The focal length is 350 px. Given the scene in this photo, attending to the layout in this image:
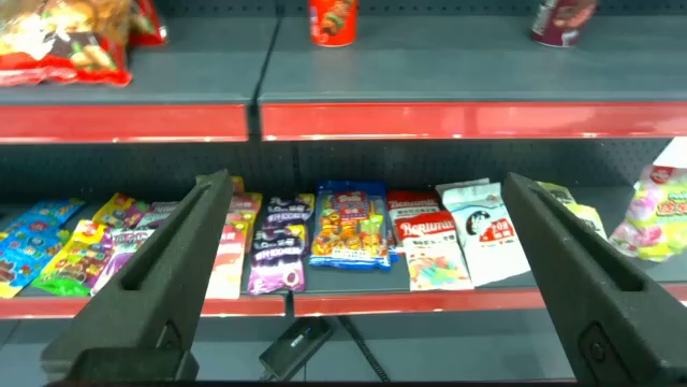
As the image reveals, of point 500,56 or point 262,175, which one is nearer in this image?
point 500,56

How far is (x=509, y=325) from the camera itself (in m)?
1.035

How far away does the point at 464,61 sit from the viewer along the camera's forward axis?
45.8 cm

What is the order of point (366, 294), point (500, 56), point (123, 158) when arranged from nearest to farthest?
point (500, 56) < point (366, 294) < point (123, 158)

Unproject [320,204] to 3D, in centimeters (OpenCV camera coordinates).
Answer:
(-5.1, 1.0, 78.6)

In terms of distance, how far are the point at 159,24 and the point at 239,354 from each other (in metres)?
0.813

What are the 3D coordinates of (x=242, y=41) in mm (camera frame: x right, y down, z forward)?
(-149, -234, 511)

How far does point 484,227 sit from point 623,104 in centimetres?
38.6

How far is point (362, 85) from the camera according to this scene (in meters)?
0.407

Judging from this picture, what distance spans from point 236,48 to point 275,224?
1.272 feet

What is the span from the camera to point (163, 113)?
37.8 centimetres

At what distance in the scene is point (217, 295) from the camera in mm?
662

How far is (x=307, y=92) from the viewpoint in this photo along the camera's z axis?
0.392 metres

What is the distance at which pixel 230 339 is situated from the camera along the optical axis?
0.978 m

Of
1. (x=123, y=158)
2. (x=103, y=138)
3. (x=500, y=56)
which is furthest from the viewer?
(x=123, y=158)

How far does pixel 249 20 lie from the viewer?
0.579m

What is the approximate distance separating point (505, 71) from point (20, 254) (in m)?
0.984

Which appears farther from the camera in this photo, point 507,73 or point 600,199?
point 600,199

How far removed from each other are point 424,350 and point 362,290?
1.451 feet

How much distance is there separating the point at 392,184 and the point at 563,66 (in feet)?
1.555

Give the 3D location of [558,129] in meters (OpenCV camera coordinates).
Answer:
(0.247, -0.081, 0.397)

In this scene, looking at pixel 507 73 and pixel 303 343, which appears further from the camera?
pixel 303 343

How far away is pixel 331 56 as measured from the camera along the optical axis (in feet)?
1.538
